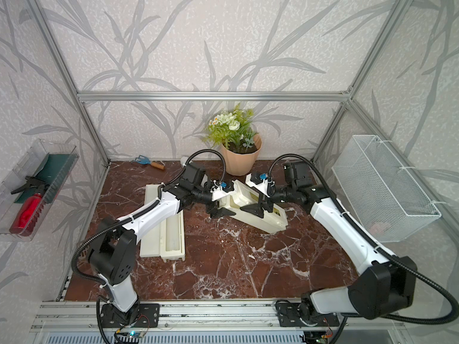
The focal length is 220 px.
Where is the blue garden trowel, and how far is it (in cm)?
(140, 159), 124.4 cm
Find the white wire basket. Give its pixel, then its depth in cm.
(387, 200), 64.5 cm
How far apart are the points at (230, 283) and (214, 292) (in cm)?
6.6
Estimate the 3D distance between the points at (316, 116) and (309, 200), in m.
0.682
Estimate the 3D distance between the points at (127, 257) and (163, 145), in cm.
81.3
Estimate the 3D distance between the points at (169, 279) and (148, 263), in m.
0.108
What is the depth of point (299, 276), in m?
0.839
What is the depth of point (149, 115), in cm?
105.3
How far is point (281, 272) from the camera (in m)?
0.847
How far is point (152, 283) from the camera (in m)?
0.823
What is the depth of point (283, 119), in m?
1.081
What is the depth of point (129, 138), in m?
1.158
